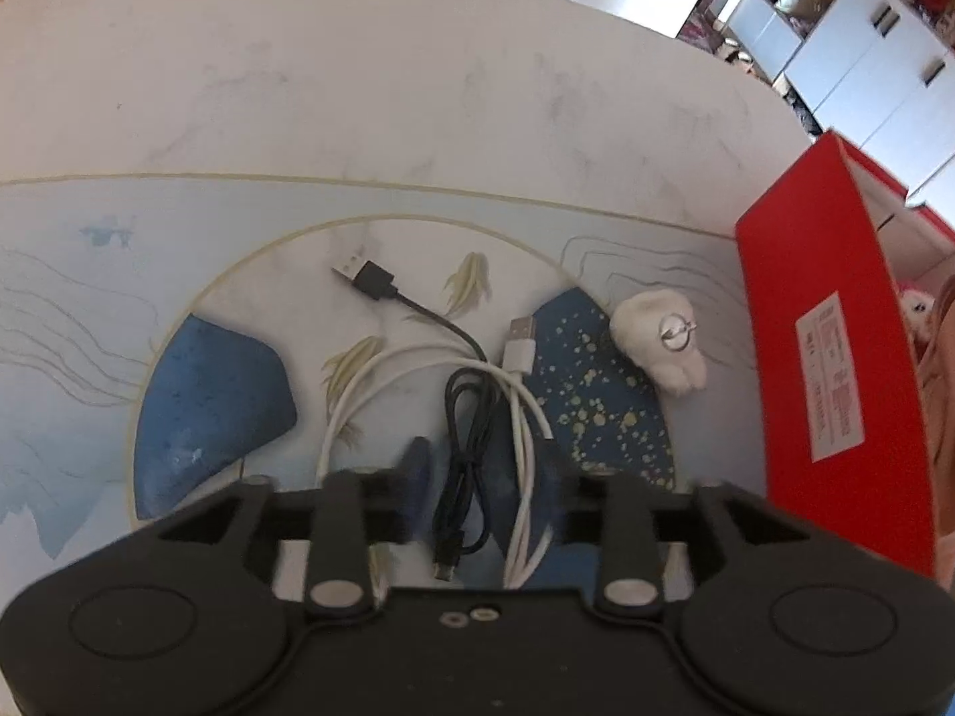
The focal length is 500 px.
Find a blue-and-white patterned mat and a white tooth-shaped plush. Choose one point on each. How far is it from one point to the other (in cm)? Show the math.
Blue-and-white patterned mat: pixel (62, 346), depth ~ 16.0 cm
White tooth-shaped plush: pixel (664, 346), depth ~ 21.3 cm
Gap in the image plane ~ 26.6 cm
Depth gap = 21.3 - 16.0 = 5.3 cm
Total distance = sqrt(gap in the image plane**2 + depth gap**2) = sqrt(26.6**2 + 5.3**2) = 27.1 cm
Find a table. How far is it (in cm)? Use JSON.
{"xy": [363, 78], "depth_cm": 26.8}
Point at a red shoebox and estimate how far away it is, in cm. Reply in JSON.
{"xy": [832, 359], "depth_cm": 19.6}
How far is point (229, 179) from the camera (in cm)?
21.7
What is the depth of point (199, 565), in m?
0.058
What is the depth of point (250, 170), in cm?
22.2
